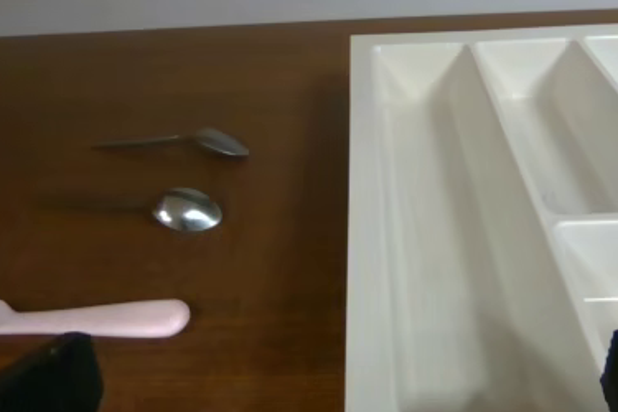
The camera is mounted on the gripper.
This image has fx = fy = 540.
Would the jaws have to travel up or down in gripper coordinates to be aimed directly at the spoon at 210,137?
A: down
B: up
A: down
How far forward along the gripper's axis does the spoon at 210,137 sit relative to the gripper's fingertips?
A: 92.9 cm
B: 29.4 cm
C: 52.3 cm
B: 29.4 cm
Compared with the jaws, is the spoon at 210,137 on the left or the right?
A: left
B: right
A: left
